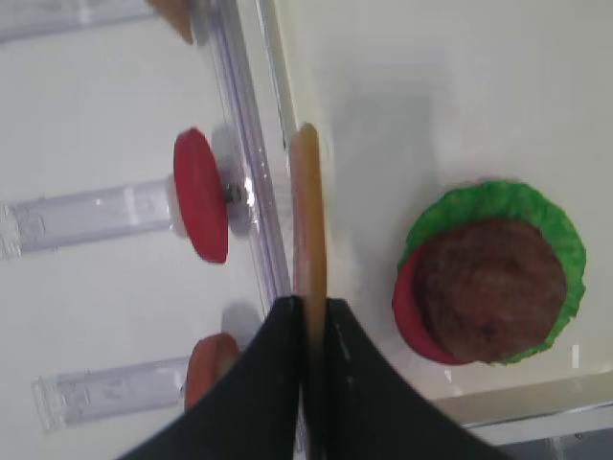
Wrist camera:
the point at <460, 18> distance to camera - 300 millimeters
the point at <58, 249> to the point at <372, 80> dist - 236 millimeters
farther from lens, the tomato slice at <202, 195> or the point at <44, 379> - The point at <44, 379>
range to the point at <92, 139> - 309 millimeters
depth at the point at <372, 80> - 305 millimeters
